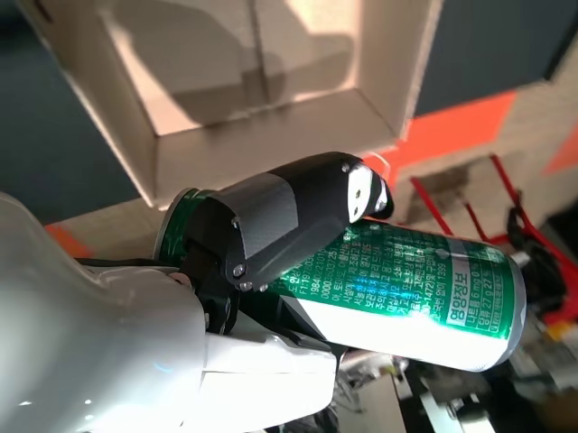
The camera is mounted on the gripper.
Prompt: Check whether the distance from the camera to the green can near column 397, row 280 exceeds 0.06 m. True or false?
Response: True.

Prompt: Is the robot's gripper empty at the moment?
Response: No, the gripper is holding a can.

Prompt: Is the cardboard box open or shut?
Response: Open.

Prompt: Find the distance between the spot at pixel column 540, row 345 and the green can near column 397, row 280. Reply in plain English.
Response: Straight line: 4.002 m.

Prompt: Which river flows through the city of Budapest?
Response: The Danube flows through Budapest.

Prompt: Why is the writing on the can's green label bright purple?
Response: It's white, not purple.

